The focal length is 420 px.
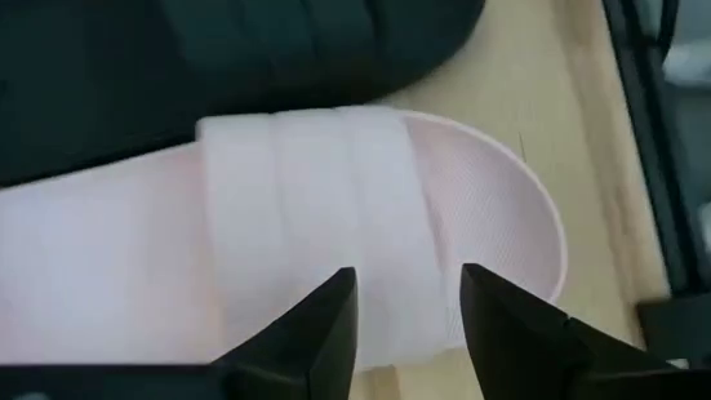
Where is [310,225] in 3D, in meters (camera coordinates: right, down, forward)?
(-0.015, 0.008, 0.140)

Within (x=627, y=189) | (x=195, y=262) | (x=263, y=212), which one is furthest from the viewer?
(x=627, y=189)

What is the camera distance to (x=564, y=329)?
6.7 centimetres

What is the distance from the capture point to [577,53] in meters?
0.20

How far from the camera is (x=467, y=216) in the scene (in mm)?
171

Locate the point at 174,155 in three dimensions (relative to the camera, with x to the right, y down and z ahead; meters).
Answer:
(-0.075, -0.019, 0.178)

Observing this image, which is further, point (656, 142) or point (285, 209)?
point (656, 142)

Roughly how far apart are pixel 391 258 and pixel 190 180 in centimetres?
9.2

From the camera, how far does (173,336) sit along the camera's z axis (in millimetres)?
172

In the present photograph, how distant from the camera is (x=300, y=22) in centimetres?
15.3

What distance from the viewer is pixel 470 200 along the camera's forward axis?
0.17 metres

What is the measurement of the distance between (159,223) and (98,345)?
5.5 centimetres

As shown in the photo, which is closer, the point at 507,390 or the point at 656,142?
the point at 507,390

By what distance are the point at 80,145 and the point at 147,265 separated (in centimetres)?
5.8

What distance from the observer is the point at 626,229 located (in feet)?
0.64

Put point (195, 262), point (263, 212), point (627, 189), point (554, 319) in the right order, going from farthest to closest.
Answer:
point (627, 189) > point (195, 262) > point (263, 212) > point (554, 319)

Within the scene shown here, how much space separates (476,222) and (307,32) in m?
0.10

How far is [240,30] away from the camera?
0.486ft

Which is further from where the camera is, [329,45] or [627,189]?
[627,189]

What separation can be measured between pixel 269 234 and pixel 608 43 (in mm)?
189

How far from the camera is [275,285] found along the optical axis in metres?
0.14

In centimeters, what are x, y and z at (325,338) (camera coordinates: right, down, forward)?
(-0.5, 2.2, 6.7)

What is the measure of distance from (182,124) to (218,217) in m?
0.06
